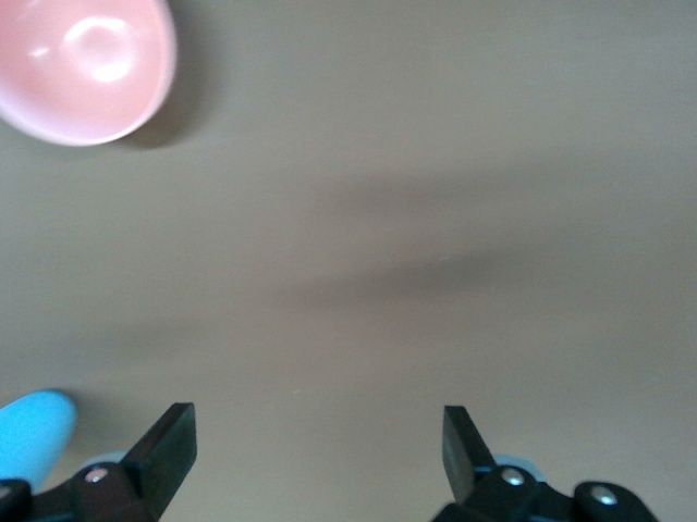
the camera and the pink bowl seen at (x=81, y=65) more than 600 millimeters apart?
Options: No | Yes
No
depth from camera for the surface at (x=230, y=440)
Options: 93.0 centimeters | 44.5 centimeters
44.5 centimeters
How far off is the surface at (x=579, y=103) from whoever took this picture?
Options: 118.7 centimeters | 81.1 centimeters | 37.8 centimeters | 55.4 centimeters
37.8 centimeters
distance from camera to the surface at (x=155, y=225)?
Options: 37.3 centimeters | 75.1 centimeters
37.3 centimeters
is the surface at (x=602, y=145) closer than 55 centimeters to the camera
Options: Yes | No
Yes
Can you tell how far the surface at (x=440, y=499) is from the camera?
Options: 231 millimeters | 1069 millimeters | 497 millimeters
497 millimeters
